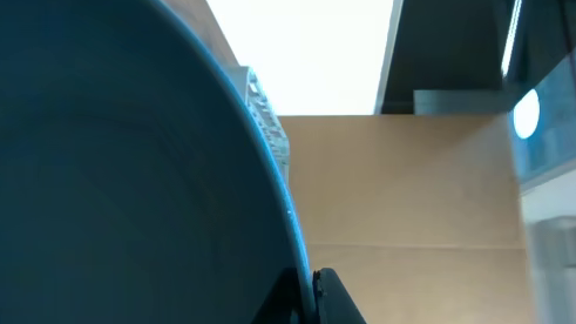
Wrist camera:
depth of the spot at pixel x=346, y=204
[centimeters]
119.9 cm.
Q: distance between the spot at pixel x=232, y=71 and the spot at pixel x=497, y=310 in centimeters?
98.9 cm.
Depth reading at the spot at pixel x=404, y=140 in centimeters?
121.7 cm.
